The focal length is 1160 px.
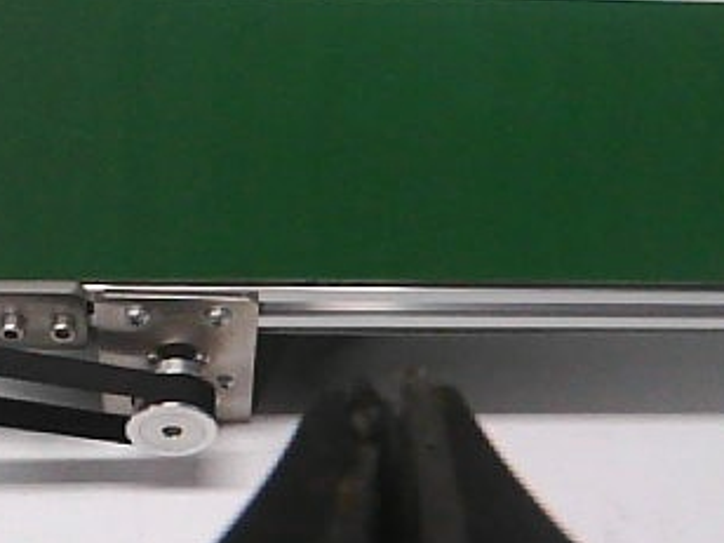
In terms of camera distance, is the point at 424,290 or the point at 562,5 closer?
the point at 424,290

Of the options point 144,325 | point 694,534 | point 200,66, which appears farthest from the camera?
point 200,66

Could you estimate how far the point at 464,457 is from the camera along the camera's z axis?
3.77 inches

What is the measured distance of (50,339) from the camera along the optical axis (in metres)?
0.35

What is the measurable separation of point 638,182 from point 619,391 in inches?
3.19

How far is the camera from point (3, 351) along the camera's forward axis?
0.34m

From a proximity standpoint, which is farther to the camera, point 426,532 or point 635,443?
point 635,443

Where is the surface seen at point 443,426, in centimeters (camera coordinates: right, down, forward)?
(0.7, 1.4, 10.2)

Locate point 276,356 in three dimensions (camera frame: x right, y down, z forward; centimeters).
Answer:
(-3.1, 3.1, 42.6)

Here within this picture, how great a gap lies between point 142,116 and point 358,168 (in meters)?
0.08

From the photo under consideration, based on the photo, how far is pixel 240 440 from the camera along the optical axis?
401 mm

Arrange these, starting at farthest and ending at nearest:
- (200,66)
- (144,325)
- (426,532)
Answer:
(200,66), (144,325), (426,532)

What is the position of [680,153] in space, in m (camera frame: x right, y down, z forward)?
(0.112, -0.042, 0.406)

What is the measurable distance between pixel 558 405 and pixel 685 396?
0.05m

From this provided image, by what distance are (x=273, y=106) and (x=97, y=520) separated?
150 millimetres

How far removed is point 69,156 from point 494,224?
142 millimetres

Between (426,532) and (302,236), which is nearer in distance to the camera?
(426,532)

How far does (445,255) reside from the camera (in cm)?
36.8

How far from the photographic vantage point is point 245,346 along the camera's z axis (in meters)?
0.37

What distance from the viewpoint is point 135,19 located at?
17.03 inches

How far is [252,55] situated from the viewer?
42.5 cm

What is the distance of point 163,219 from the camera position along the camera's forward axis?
368 millimetres
